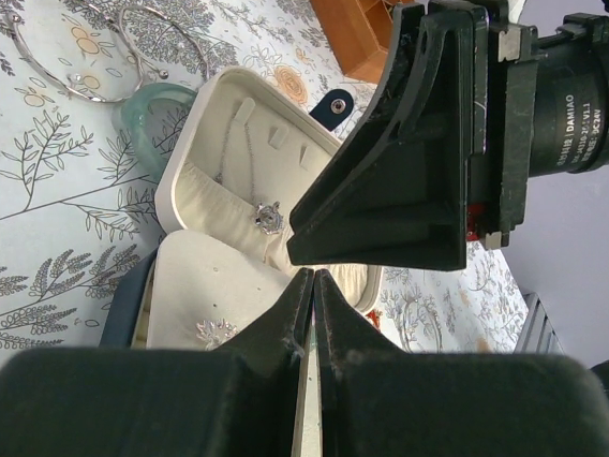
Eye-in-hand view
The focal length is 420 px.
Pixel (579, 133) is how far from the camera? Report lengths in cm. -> The depth is 15.5 cm.
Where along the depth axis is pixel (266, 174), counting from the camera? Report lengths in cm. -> About 25.1 cm.
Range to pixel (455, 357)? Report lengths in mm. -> About 34 mm.
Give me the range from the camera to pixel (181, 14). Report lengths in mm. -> Somewhere near 295 mm.
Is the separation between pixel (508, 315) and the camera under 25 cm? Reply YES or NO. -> NO
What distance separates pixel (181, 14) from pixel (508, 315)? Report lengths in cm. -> My estimate is 53.3 cm.
